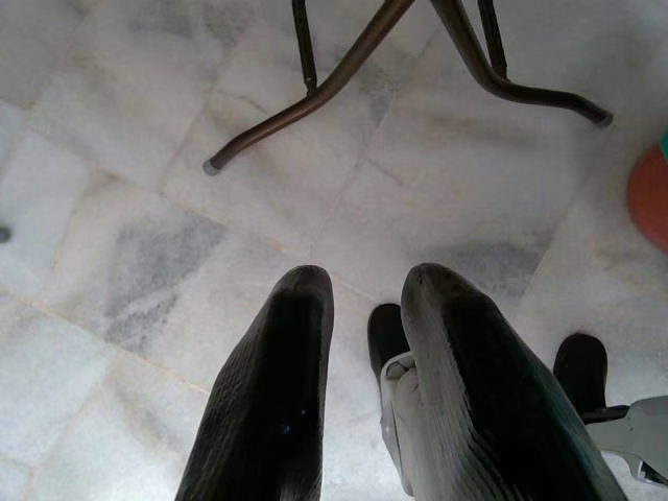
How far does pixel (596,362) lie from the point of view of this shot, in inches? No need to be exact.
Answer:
24 inches
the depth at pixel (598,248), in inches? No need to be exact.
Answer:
25 inches
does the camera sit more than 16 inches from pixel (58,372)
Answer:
yes
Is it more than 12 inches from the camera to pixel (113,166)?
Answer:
yes
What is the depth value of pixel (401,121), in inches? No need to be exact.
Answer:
26 inches
